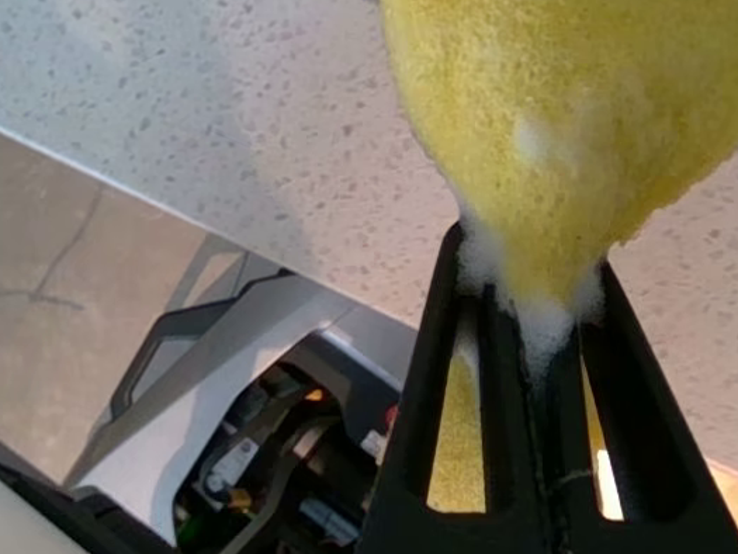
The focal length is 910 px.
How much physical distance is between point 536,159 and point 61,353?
4.852ft

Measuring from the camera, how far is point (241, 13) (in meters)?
0.333

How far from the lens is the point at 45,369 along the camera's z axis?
1.480 m

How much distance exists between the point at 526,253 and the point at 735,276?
0.729 feet

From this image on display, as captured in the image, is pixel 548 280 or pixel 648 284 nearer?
pixel 548 280

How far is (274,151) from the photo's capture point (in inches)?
13.22

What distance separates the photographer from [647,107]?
8.8 cm

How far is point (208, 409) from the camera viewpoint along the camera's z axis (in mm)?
1090

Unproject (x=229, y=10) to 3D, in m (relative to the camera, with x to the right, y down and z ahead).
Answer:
(-0.051, -0.098, 0.334)

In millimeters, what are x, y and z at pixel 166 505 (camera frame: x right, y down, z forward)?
(-245, 276, 1109)

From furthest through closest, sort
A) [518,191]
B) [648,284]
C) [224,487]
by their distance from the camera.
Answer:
[224,487], [648,284], [518,191]

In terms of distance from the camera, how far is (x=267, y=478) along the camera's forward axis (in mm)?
1109

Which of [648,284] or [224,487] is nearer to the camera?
[648,284]

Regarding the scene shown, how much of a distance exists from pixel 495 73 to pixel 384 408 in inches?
37.40

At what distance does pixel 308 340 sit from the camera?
3.439ft

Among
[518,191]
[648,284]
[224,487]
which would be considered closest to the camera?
[518,191]

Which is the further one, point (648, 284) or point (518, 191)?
point (648, 284)

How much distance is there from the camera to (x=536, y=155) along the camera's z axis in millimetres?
89

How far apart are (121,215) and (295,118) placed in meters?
1.161

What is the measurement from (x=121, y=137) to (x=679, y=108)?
11.69 inches

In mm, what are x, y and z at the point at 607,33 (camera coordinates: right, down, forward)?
(23, -24, 86)

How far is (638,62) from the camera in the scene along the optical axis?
8.6 centimetres

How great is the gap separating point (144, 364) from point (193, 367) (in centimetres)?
8.1
